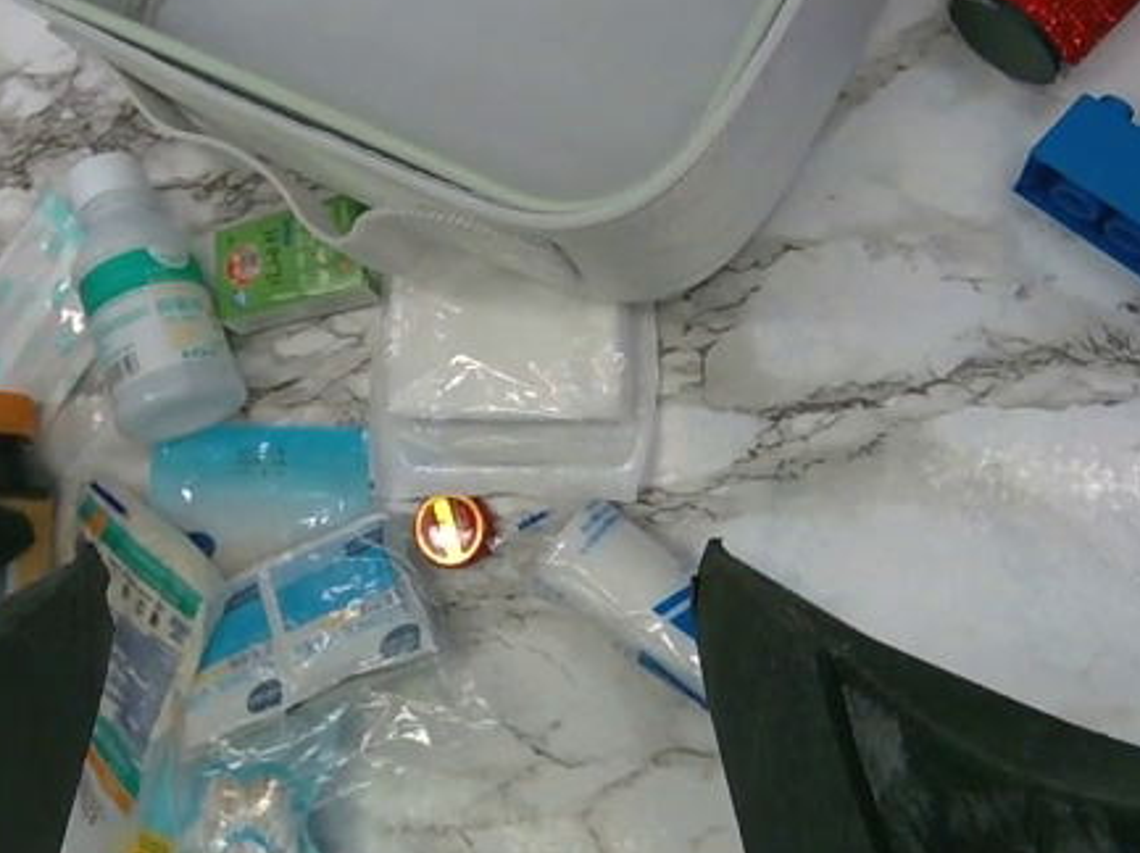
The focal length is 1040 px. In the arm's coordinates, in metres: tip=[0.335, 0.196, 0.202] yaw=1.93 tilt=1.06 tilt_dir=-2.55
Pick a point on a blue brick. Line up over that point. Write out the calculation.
Blue brick: at (1104, 177)
Where the gripper would land: (624, 588)
Error right in the image ≈ 0.125 m
Error up in the image ≈ 0.099 m
Image right, in the arm's axes = (cos(yaw), sin(yaw)) = (cos(1.93), sin(1.93)) = (-0.352, 0.936)
Image up, in the arm's axes = (-sin(yaw), cos(yaw)) = (-0.936, -0.352)
Move = error right × image right + error up × image up = 0.125 × (-0.352, 0.936) + 0.099 × (-0.936, -0.352) = (-0.137, 0.082) m
New position = tip + move = (0.335, 0.196) + (-0.137, 0.082) = (0.198, 0.278) m
Length of the move = √((-0.137)² + 0.082²) = 0.160 m
Lined up to begin with (within 0.02 m)? 0.160 ≥ 0.02, so no
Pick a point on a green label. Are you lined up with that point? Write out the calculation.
Green label: at (127, 272)
Where the gripper would land: (624, 588)
Error right in the image ≈ -0.161 m
Error up in the image ≈ 0.108 m
Image right, in the arm's axes = (cos(yaw), sin(yaw)) = (cos(1.93), sin(1.93)) = (-0.352, 0.936)
Image up, in the arm's axes = (-sin(yaw), cos(yaw)) = (-0.936, -0.352)
Move = error right × image right + error up × image up = -0.161 × (-0.352, 0.936) + 0.108 × (-0.936, -0.352) = (-0.044, -0.189) m
New position = tip + move = (0.335, 0.196) + (-0.044, -0.189) = (0.291, 0.007) m
Length of the move = √((-0.044)² + (-0.189)²) = 0.194 m
Lined up (within 0.02 m)? 0.194 ≥ 0.02, so no
